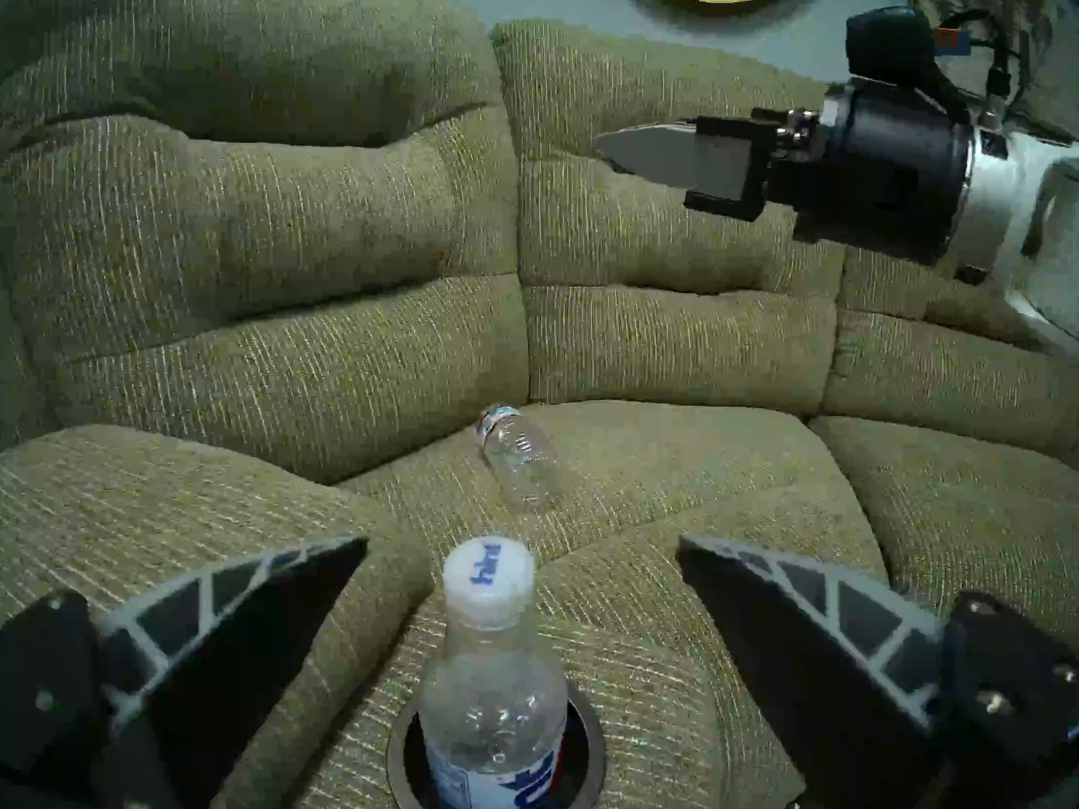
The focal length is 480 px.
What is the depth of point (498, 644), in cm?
17.2
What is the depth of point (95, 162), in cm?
34.8
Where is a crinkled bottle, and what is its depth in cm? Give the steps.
Location: (520, 455)
Edge pixels: (493, 471), (548, 442)
Size in pixels = sqrt((548 - 493)^2 + (471 - 442)^2) = 62 px
Physical size: about 7.7 cm
Distance from the camera = focal length * physical size / size in pixels = 480 * 7.7 / 62 = 59.6 cm
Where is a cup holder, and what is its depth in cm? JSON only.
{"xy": [587, 806], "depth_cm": 19.8}
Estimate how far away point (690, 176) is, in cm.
19.9
